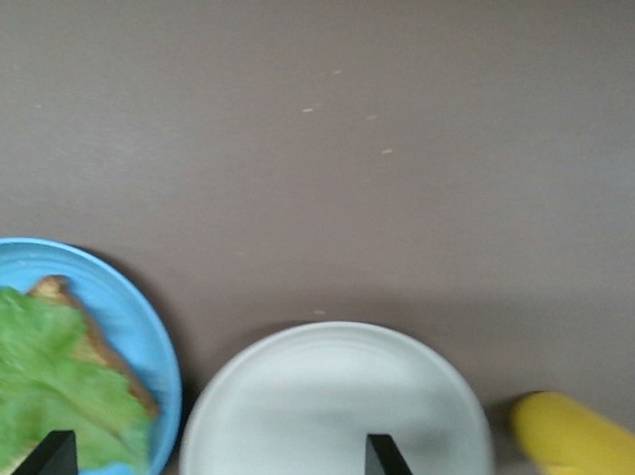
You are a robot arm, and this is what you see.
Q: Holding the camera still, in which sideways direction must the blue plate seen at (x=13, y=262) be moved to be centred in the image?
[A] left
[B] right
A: B
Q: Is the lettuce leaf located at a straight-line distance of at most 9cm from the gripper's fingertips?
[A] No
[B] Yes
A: A
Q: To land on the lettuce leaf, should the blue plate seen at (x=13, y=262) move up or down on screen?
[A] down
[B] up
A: A
